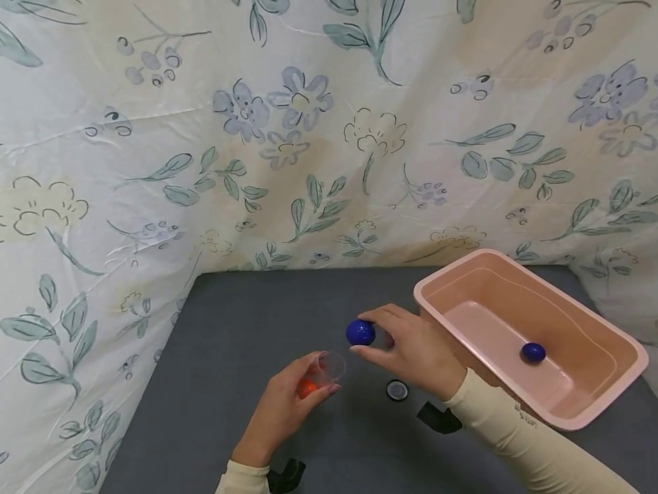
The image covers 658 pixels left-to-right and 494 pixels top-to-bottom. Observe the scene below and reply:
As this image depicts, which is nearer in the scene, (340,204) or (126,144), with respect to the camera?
(126,144)

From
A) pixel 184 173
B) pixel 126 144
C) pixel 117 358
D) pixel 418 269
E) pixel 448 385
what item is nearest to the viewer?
pixel 448 385

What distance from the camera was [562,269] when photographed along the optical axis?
0.850 m

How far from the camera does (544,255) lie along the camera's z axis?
2.589 feet

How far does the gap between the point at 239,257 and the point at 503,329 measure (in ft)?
2.194

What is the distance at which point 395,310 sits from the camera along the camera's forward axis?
431 millimetres

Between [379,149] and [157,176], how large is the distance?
38.3 cm

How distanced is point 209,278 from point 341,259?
37.3cm

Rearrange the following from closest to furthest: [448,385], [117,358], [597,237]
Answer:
1. [448,385]
2. [117,358]
3. [597,237]

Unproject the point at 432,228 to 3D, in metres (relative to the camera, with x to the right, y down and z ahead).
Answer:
(0.237, -0.046, 0.727)

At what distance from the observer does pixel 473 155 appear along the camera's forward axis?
579 mm

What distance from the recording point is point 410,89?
1.581ft

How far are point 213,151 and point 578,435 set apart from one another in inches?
33.61

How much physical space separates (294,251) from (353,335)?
0.411m

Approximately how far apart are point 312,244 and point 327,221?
0.102 metres

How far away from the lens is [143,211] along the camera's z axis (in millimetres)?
587

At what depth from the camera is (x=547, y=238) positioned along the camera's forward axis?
73.6 cm

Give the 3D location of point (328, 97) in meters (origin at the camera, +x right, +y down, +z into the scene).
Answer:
(0.000, -0.268, 0.522)

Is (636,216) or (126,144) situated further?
(636,216)

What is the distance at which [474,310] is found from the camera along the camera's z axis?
0.742 m

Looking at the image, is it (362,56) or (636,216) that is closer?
(362,56)

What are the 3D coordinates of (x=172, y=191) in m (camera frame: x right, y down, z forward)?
(-0.277, -0.110, 0.583)

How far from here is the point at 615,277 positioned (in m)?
0.687
